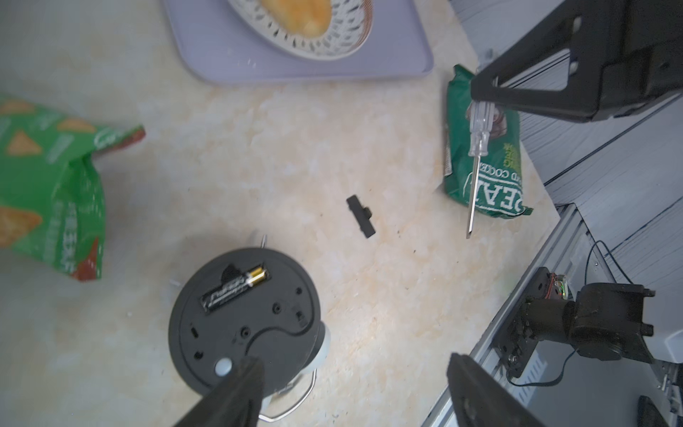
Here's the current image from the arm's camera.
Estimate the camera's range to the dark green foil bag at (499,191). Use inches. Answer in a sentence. I'd say 15.1 in.
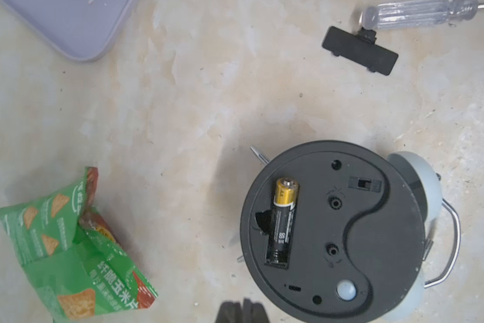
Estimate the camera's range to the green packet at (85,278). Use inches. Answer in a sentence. I'd say 8.5 in.
